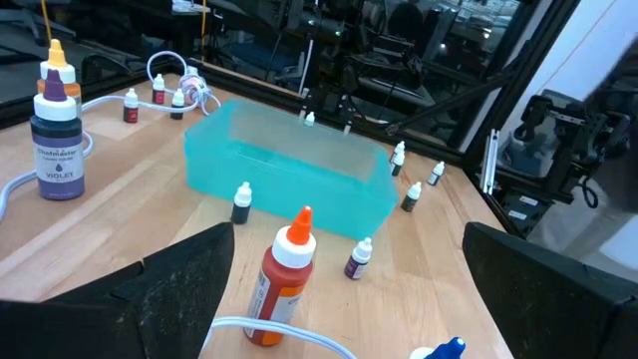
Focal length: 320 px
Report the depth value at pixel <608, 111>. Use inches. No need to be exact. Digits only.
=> 26
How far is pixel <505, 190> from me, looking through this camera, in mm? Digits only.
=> 809
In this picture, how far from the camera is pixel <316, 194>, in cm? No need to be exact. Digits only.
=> 37
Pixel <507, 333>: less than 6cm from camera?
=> No.
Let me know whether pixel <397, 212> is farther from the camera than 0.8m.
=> No.
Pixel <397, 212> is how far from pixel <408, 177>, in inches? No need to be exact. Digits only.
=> 6
